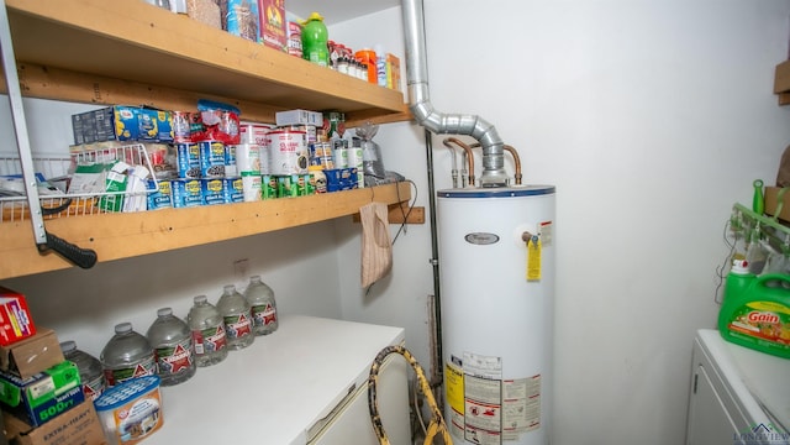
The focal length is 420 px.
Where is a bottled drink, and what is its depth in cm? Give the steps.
Location: (172, 347)
Endpoints: (163, 308), (179, 382)
Span in the image = √((179 − 163)² + (382 − 308)²) = 76 px
Real span ≈ 25.5 cm
Distance = focal length × real span ÷ span in the image = 420 × 25.5 ÷ 76 = 140.9 cm
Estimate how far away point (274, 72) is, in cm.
135.5
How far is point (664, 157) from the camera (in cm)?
175.5
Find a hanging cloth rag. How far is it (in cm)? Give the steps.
Location: (375, 244)
Endpoints: (374, 203), (374, 282)
Span in the image = 282 − 203 = 79 px
Real span ≈ 37.0 cm
Distance = focal length × real span ÷ span in the image = 420 × 37.0 ÷ 79 = 196.7 cm
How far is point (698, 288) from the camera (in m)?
1.774
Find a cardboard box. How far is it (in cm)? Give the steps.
Location: (122, 125)
Endpoints: (72, 126), (172, 124)
Span in the image = √((172 − 72)² + (126 − 124)²) = 100 px
Real span ≈ 29.7 cm
Distance = focal length × real span ÷ span in the image = 420 × 29.7 ÷ 100 = 124.7 cm
